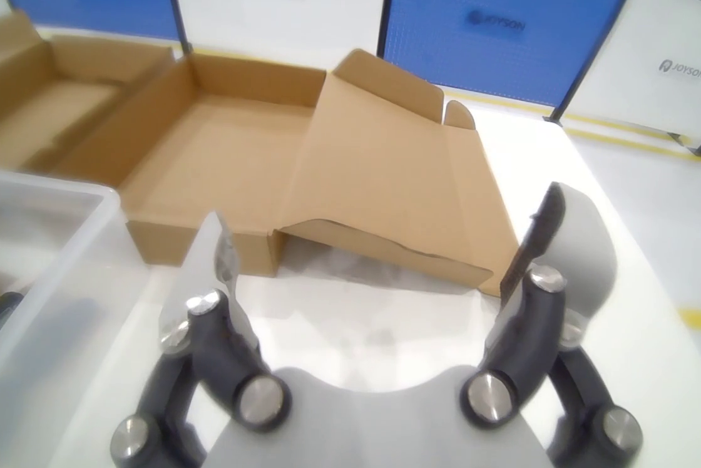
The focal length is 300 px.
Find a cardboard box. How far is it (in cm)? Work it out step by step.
Location: (350, 158)
Endpoints: (81, 143), (493, 177)
Size in pixels = √((493 - 81)² + (177 - 143)²) = 413 px
True size ≈ 49.2 cm
Depth = focal length · true size / size in pixels = 300 · 49.2 / 413 = 35.7 cm
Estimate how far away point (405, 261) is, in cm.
25.4
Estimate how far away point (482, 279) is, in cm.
27.2
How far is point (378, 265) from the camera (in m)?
0.315
